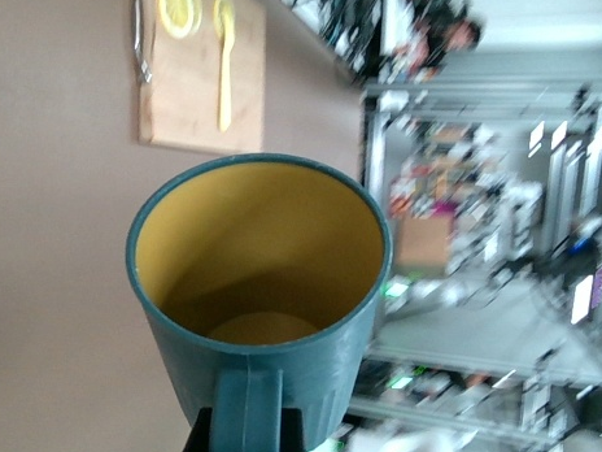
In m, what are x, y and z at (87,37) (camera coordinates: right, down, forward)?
(-0.198, -0.175, 0.462)

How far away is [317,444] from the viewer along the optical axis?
0.597 ft

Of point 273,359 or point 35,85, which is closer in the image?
point 273,359

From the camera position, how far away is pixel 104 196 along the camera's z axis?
498 millimetres

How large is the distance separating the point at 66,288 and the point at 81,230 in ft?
0.185

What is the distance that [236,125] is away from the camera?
746 mm

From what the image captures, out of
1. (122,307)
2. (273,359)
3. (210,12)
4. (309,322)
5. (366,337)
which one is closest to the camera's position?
(273,359)

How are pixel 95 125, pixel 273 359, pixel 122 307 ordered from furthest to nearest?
pixel 122 307 → pixel 95 125 → pixel 273 359

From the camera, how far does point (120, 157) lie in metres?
0.517

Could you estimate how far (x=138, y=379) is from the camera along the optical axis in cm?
56.8

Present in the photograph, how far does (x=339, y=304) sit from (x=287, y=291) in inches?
0.96

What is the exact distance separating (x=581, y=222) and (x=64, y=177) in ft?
2.862

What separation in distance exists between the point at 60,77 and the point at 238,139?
0.336m

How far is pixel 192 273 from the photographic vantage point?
7.54 inches

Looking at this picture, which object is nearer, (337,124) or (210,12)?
(210,12)

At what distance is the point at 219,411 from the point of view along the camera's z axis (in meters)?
0.126

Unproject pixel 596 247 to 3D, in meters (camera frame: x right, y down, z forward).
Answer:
(0.506, 0.037, 0.878)

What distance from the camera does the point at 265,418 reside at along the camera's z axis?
0.410 ft

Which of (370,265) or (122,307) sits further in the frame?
(122,307)

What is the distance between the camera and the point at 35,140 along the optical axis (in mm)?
410

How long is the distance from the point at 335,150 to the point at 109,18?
1002 mm

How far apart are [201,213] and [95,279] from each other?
1.171ft

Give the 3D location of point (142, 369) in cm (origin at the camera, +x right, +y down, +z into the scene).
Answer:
(-18.7, 16.9, 57.6)
